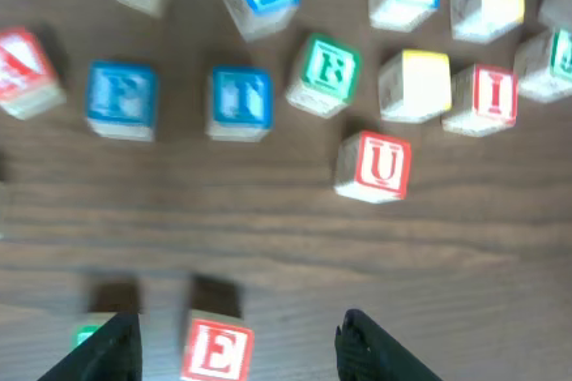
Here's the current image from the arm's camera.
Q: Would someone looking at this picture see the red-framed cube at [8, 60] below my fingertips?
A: No.
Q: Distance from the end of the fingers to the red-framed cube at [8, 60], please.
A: Around 17.9 cm, I'd say.
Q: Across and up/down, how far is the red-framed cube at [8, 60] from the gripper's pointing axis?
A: It's 10.9 cm left and 3.6 cm up.
